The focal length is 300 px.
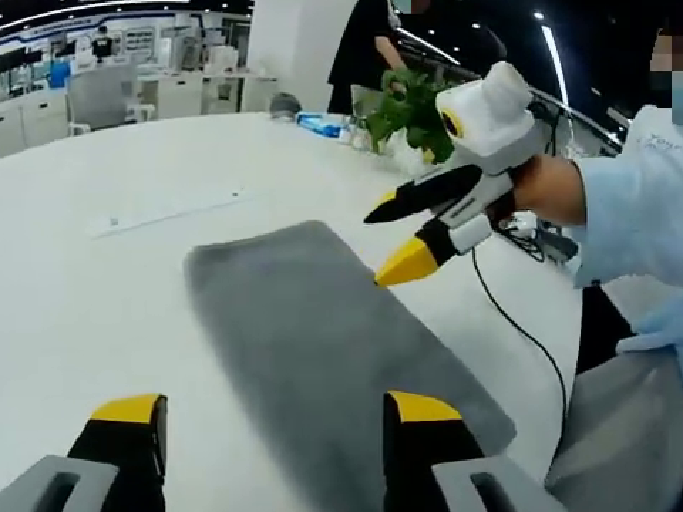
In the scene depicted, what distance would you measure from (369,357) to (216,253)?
196 mm

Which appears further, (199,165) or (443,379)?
(199,165)

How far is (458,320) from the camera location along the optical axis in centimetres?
36.4

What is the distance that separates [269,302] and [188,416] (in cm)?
14.5

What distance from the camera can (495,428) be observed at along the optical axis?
0.748 ft

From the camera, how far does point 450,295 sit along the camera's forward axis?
1.318 feet

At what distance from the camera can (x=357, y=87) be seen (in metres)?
1.478

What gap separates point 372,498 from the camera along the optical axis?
165mm

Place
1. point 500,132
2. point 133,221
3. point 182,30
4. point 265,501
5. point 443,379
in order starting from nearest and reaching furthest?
point 265,501, point 500,132, point 443,379, point 133,221, point 182,30

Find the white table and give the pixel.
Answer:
(30,313)

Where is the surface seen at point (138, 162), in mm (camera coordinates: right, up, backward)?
(-408, 198, -499)

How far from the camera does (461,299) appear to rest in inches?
15.84

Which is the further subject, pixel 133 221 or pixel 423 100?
pixel 423 100

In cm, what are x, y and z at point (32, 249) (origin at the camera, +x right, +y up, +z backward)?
(-40.8, 1.2, -24.3)

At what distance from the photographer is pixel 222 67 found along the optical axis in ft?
8.490

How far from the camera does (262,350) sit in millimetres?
257

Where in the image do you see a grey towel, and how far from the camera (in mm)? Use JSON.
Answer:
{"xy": [329, 356], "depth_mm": 270}

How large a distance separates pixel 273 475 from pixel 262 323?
0.147m

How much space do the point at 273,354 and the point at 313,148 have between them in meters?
0.636
